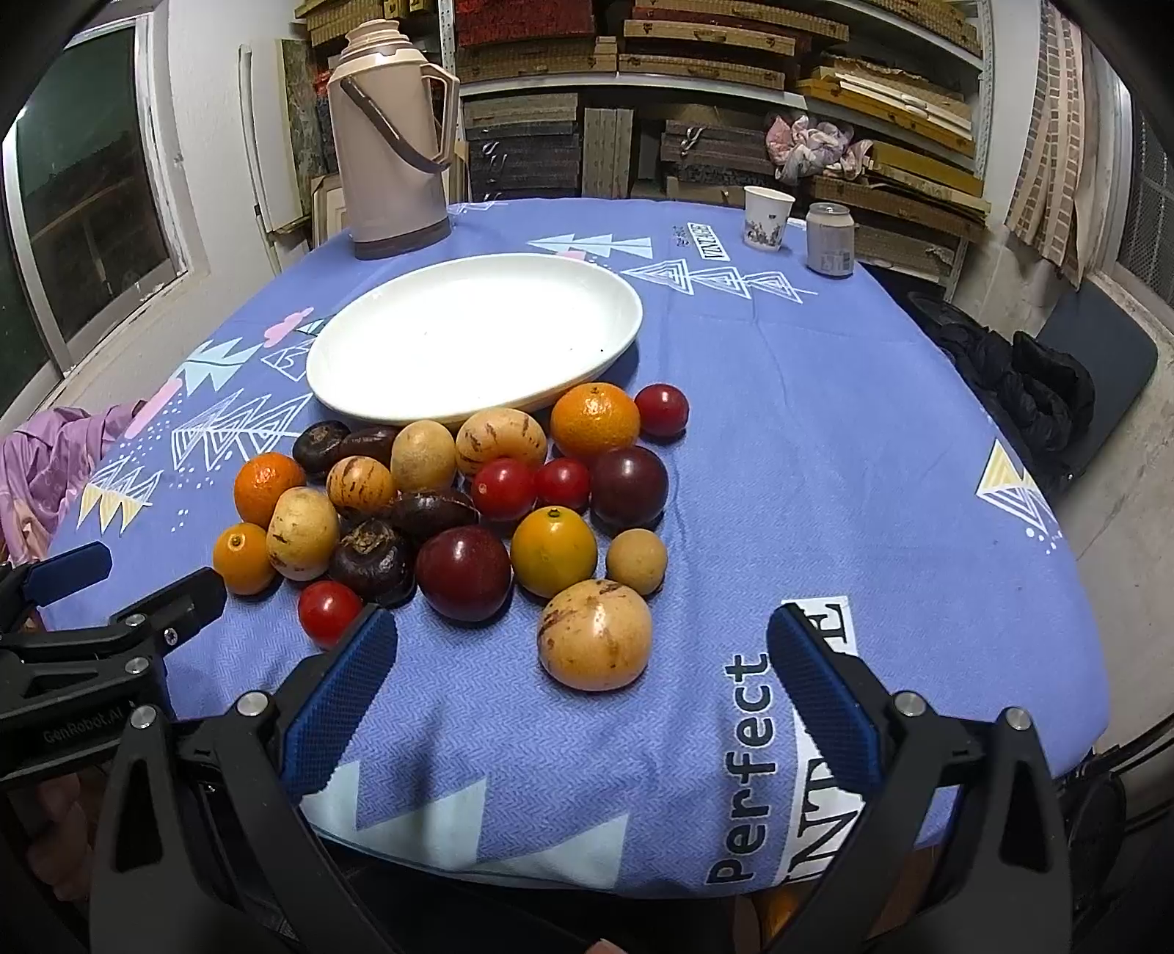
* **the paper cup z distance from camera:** 49 cm.
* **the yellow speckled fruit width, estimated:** 4 cm.
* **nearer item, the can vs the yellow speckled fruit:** The yellow speckled fruit.
